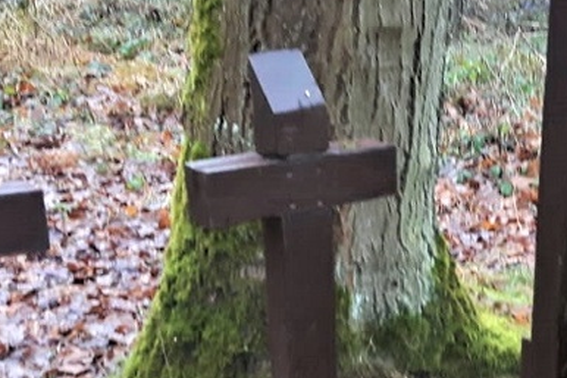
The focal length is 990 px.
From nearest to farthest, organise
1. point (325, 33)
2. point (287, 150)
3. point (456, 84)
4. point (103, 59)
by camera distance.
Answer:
point (287, 150) → point (325, 33) → point (456, 84) → point (103, 59)

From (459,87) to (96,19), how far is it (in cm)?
555

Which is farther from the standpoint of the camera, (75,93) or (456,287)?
(75,93)

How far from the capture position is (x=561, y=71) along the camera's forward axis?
9.52ft

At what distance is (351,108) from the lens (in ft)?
11.0

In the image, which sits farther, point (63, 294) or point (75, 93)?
point (75, 93)

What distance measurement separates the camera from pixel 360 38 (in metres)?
3.28

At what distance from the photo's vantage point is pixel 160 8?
13679 mm

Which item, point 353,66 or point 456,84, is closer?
point 353,66

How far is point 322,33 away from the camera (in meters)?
3.26

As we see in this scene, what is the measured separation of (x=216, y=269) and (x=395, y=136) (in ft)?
2.54

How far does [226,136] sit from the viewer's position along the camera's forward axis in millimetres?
3384

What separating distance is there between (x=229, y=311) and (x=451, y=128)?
5370 mm

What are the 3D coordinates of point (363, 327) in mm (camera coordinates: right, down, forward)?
(288, 499, 3561)

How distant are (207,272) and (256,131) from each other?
1015 millimetres

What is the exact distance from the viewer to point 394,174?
268 centimetres

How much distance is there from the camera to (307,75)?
2539 millimetres

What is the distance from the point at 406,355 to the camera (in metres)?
3.62

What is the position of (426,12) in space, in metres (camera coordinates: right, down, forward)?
(0.49, -0.60, 3.38)

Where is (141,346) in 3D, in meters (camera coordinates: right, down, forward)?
(-0.50, 0.56, 3.59)

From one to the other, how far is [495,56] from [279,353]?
7816mm

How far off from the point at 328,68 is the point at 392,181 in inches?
28.9

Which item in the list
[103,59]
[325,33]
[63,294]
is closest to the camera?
[325,33]
